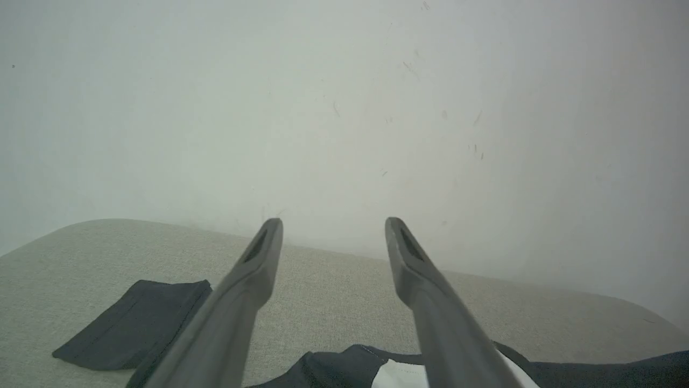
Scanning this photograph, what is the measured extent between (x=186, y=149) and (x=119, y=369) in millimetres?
398

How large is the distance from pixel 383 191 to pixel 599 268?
1.873ft

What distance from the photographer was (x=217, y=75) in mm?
459

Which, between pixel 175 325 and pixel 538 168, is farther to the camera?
pixel 538 168

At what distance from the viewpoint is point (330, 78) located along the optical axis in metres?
0.458

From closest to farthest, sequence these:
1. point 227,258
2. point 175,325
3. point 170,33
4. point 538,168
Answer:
point 175,325, point 227,258, point 170,33, point 538,168

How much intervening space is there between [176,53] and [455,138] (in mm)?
518

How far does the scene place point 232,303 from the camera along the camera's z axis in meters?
0.066

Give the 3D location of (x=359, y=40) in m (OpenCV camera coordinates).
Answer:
(0.029, -0.244, 0.434)

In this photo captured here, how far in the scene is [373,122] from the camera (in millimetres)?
486

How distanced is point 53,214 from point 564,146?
109.3cm

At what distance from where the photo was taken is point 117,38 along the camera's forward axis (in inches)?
17.12

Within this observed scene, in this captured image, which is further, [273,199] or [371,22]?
[273,199]

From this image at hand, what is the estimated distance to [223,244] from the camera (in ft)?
1.336

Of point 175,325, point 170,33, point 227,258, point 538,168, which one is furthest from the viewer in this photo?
point 538,168

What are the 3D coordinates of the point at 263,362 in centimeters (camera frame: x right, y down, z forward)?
(-6.9, 15.3, 22.9)

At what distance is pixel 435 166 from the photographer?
51.8 centimetres

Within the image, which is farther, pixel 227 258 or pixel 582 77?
pixel 582 77

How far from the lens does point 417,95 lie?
0.466m

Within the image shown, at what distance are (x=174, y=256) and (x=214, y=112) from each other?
0.265 meters

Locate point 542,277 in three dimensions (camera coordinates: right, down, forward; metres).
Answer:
(0.486, 0.216, 0.624)

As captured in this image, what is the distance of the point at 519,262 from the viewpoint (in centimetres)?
60.9

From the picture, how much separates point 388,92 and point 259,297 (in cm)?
44.9
